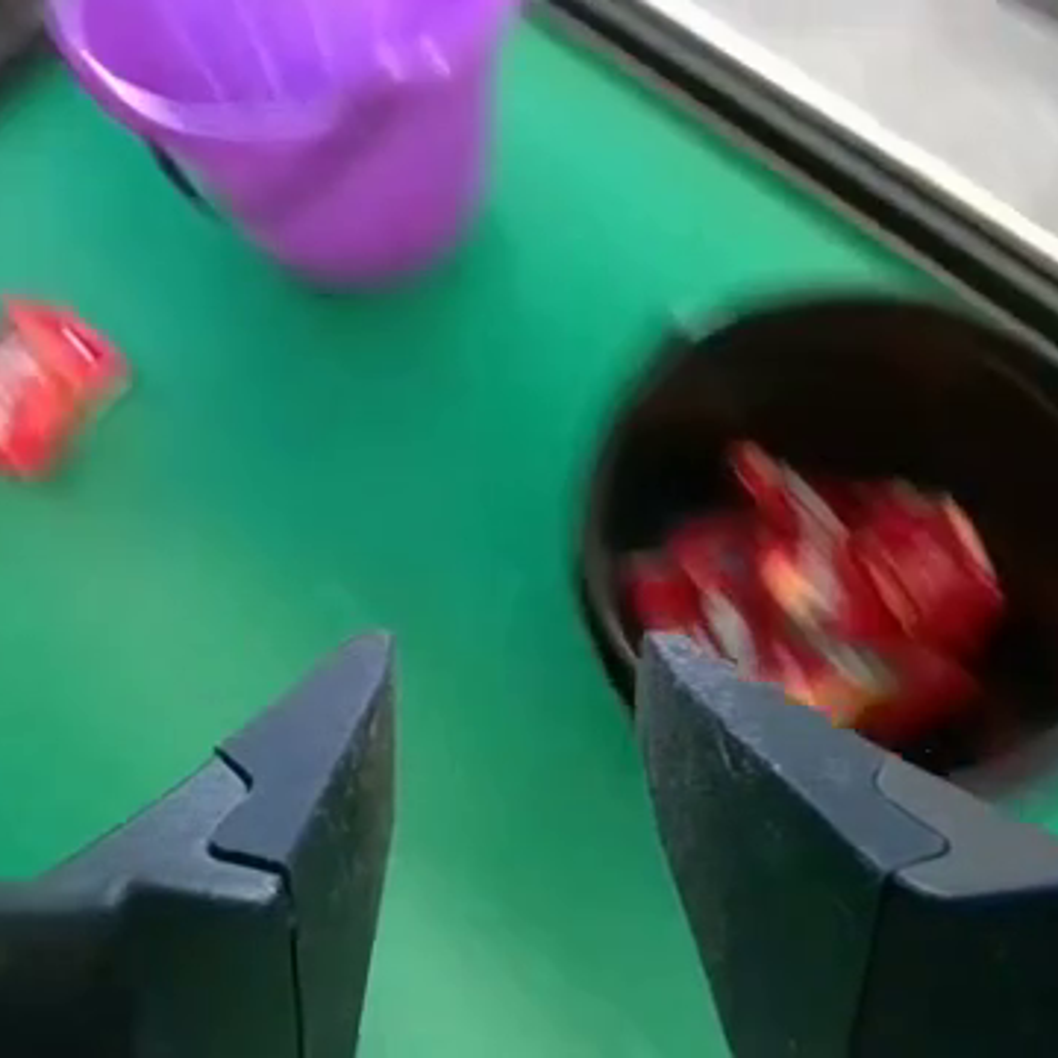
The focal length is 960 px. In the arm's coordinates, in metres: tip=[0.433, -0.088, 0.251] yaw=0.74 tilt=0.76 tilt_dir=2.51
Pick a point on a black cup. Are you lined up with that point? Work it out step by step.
Black cup: at (877, 386)
Going straight down, the gripper lands at: (615, 835)
Gap right in the picture ≈ 0.092 m
Gap up in the picture ≈ 0.129 m
Picture right, in the arm's axes = (cos(yaw), sin(yaw)) = (cos(0.74), sin(0.74)) = (0.738, 0.674)
Picture up, in the arm's axes = (-sin(yaw), cos(yaw)) = (-0.674, 0.738)
Move = gap right * picture right + gap up * picture up = 0.092 * (0.738, 0.674) + 0.129 * (-0.674, 0.738) = (-0.019, 0.157) m
Goal = tip + move = (0.433, -0.088) + (-0.019, 0.157) = (0.414, 0.069) m
Distance to move = sqrt((-0.019)^2 + 0.157^2) = 0.158 m
Lined up (within 0.02 m)? 0.158 >= 0.02, so no
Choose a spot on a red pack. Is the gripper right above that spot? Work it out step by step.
Red pack: at (48, 377)
Going straight down, the gripper lands at: (615, 835)
Gap right in the picture ≈ -0.233 m
Gap up in the picture ≈ 0.191 m
Picture right, in the arm's axes = (cos(yaw), sin(yaw)) = (cos(0.74), sin(0.74)) = (0.738, 0.674)
Picture up, in the arm's axes = (-sin(yaw), cos(yaw)) = (-0.674, 0.738)
Move = gap right * picture right + gap up * picture up = -0.233 * (0.738, 0.674) + 0.191 * (-0.674, 0.738) = (-0.301, -0.016) m
Goal = tip + move = (0.433, -0.088) + (-0.301, -0.016) = (0.132, -0.104) m
Distance to move = sqrt((-0.301)^2 + (-0.016)^2) = 0.301 m
Lined up (within 0.02 m)? 0.301 >= 0.02, so no
